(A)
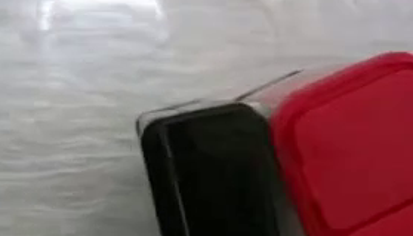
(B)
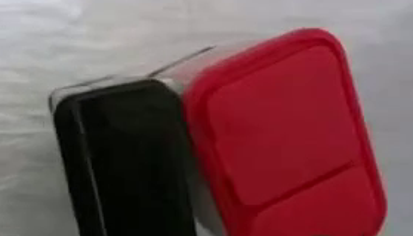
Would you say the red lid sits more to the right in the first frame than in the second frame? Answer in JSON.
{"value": "yes"}
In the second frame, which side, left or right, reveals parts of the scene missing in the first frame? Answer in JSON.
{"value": "right"}
